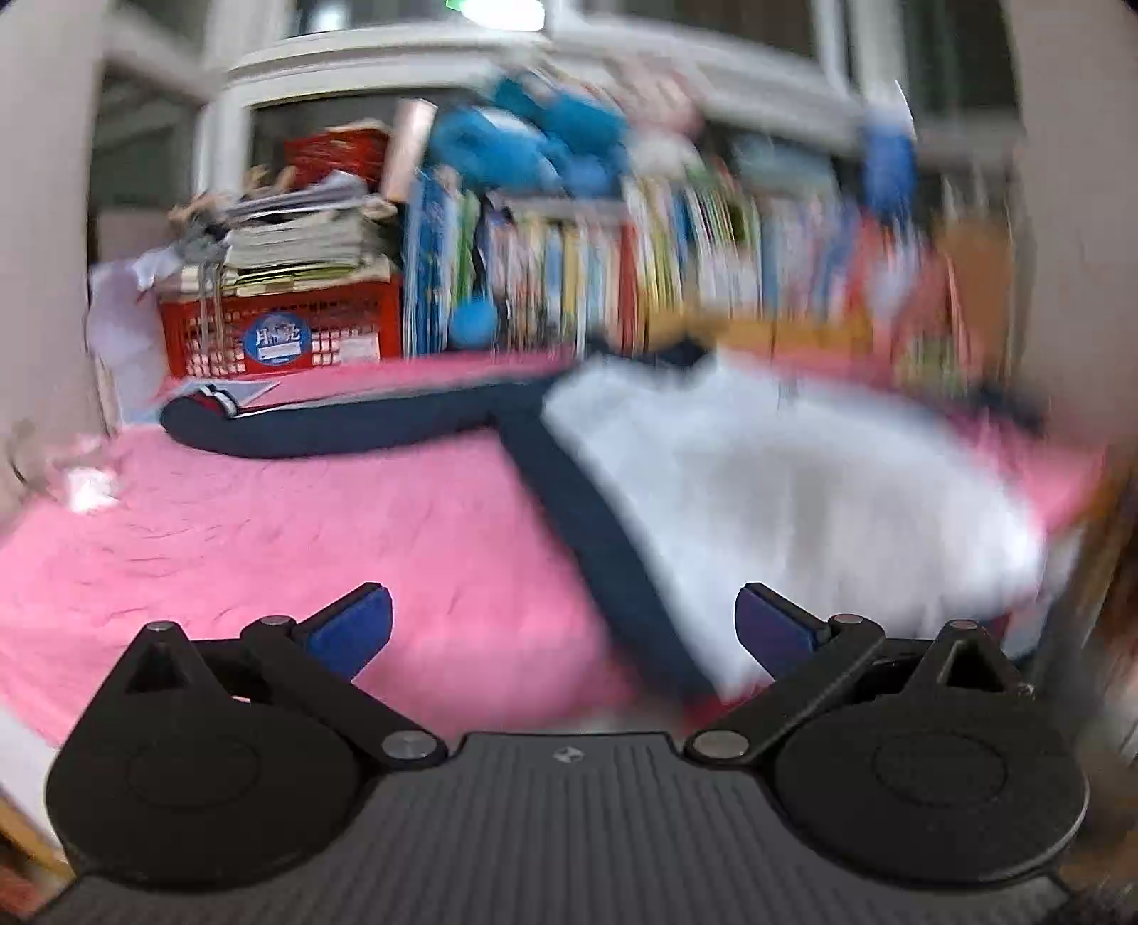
Horizontal position check: is the red crate at <294, 332> right or left of the blue plush ball in the image? left
From this view, does the blue plush ball appear wider than 2 in? yep
